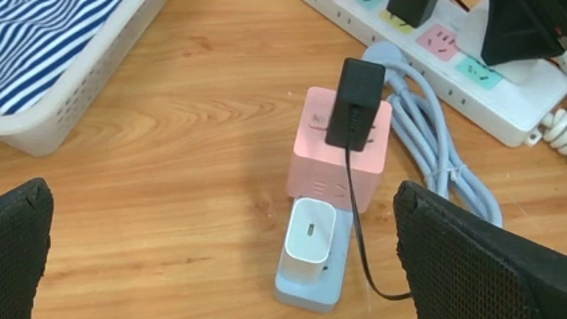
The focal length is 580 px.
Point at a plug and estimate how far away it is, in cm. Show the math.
Pixel: (363, 75)
Edges: (346, 146), (367, 62)
Span in the image = sqrt((367 - 346)**2 + (146 - 62)**2) = 87 px
True span ~ 5.3 cm
Depth = focal length * true span / span in the image = 580 * 5.3 / 87 = 35.3 cm
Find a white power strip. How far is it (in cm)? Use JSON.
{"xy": [504, 104], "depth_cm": 46.3}
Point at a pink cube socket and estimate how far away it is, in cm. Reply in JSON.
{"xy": [316, 182], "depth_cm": 39.3}
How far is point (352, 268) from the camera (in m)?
0.418
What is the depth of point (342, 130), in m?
0.358
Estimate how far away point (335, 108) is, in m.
0.348
